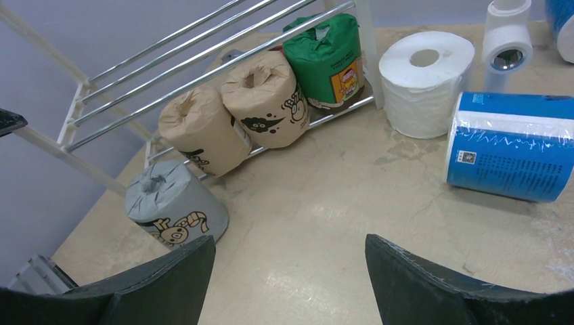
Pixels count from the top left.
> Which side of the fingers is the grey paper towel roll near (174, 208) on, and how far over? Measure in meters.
I'd say 0.146 m to the left.
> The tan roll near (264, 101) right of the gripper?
No
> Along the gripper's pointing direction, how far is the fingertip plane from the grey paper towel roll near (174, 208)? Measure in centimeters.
Still 16.0 cm.
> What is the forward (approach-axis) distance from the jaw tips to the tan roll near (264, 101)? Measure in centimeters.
Around 27.6 cm to go.
